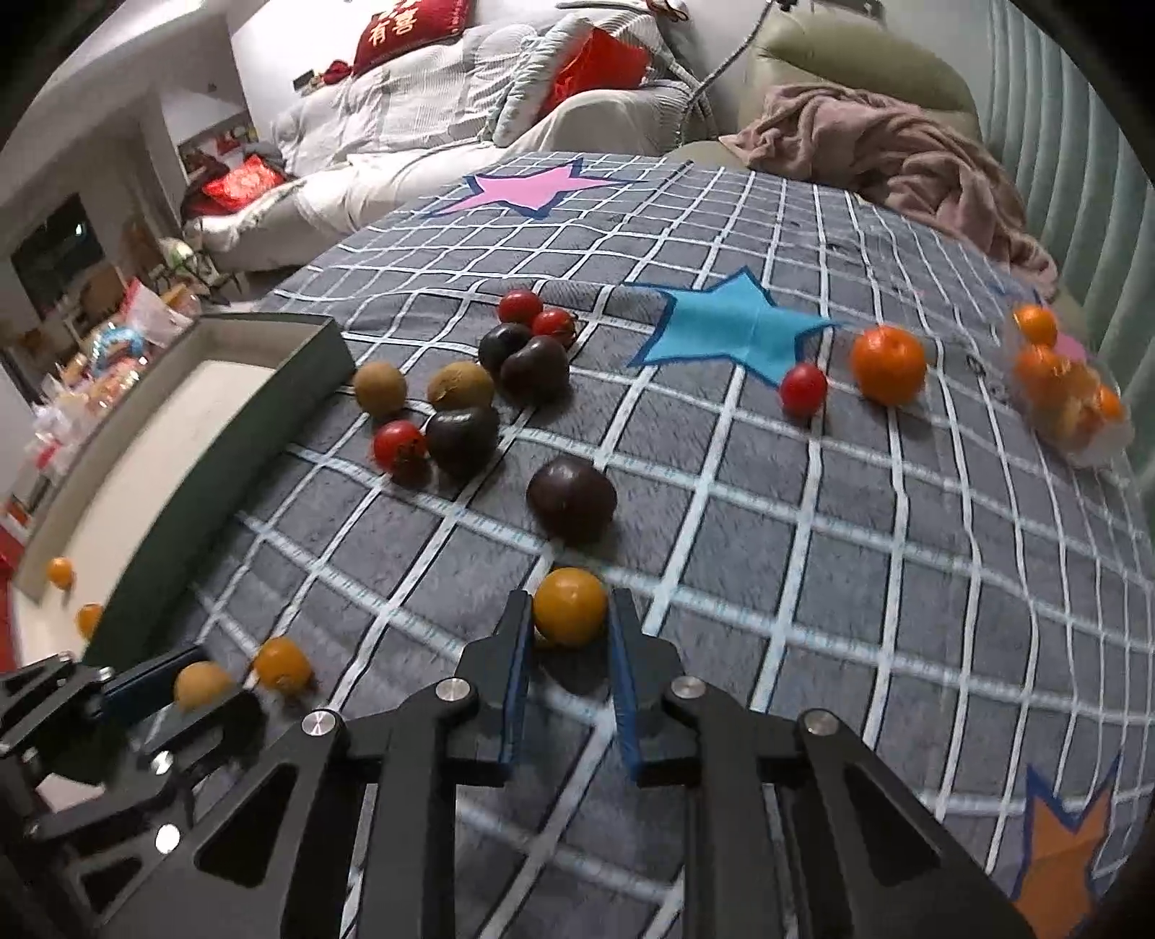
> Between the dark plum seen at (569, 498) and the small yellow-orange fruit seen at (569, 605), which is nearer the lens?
The small yellow-orange fruit is nearer.
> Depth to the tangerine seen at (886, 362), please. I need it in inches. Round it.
Roughly 6 inches from the viewpoint.
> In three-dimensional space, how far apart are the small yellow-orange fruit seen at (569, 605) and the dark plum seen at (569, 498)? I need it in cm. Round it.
About 4 centimetres, straight-line.
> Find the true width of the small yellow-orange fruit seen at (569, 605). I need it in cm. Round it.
Approximately 2 centimetres.
